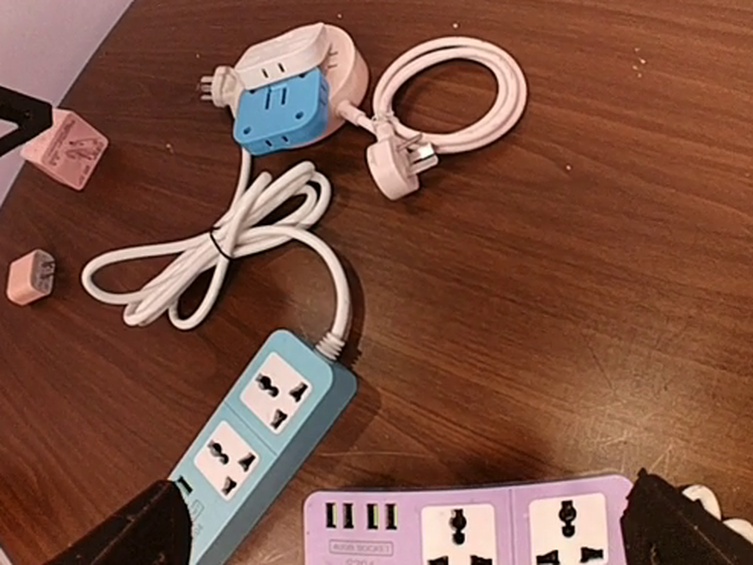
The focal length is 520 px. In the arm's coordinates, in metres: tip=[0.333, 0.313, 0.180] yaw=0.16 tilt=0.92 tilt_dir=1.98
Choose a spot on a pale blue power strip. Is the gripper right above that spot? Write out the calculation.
Pale blue power strip: at (291, 393)
Spot straight below the gripper: (505, 496)
Offset right in the picture ≈ -0.111 m
Offset up in the picture ≈ 0.055 m
Picture right, in the arm's axes = (cos(yaw), sin(yaw)) = (cos(0.16), sin(0.16)) = (0.987, 0.159)
Picture up, in the arm's axes = (-sin(yaw), cos(yaw)) = (-0.159, 0.987)
Move = offset right × picture right + offset up × picture up = -0.111 × (0.987, 0.159) + 0.055 × (-0.159, 0.987) = (-0.118, 0.037) m
New position = tip + move = (0.333, 0.313) + (-0.118, 0.037) = (0.215, 0.350) m
Distance to move = √((-0.118)² + 0.037²) = 0.124 m
Lined up (within 0.02 m)? 0.124 ≥ 0.02, so no
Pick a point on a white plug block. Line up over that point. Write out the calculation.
White plug block: at (458, 533)
Spot straight below the gripper: (505, 496)
Offset right in the picture ≈ -0.023 m
Offset up in the picture ≈ -0.017 m
Picture right, in the arm's axes = (cos(yaw), sin(yaw)) = (cos(0.16), sin(0.16)) = (0.987, 0.159)
Picture up, in the arm's axes = (-sin(yaw), cos(yaw)) = (-0.159, 0.987)
Move = offset right × picture right + offset up × picture up = -0.023 × (0.987, 0.159) + (-0.017) × (-0.159, 0.987) = (-0.020, -0.020) m
New position = tip + move = (0.333, 0.313) + (-0.020, -0.020) = (0.313, 0.293) m
Distance to move = √((-0.020)² + (-0.020)²) = 0.028 m
Lined up to begin with (within 0.02 m)? 0.028 ≥ 0.02, so no
